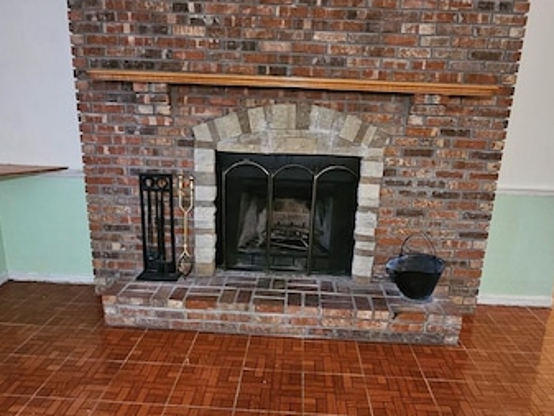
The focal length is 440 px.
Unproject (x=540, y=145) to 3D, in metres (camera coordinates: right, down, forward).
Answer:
(1.68, -0.40, 2.84)

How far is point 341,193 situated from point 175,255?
116cm

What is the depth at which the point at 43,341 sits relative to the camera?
2.46 m

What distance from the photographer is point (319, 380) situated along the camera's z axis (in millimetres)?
2183

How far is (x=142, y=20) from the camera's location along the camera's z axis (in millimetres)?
2637

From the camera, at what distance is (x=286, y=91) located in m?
2.70

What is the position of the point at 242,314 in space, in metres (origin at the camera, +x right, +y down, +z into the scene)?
(-0.20, 0.62, 2.57)

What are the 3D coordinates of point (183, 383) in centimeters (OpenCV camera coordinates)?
(-45, 85, 213)

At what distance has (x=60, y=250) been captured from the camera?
3149 millimetres

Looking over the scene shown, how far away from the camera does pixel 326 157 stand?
2818mm

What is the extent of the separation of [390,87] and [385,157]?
0.43 meters

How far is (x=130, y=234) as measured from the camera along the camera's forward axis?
9.72 ft

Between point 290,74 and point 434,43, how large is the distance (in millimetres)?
851

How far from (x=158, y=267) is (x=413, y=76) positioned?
196cm

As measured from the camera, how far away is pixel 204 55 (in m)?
2.66

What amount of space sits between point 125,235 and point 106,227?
0.47 feet

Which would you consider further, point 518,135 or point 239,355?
point 518,135

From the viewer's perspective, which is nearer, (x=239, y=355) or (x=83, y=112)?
(x=239, y=355)

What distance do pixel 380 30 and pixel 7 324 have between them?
2.78 m

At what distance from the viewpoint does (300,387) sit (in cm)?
212
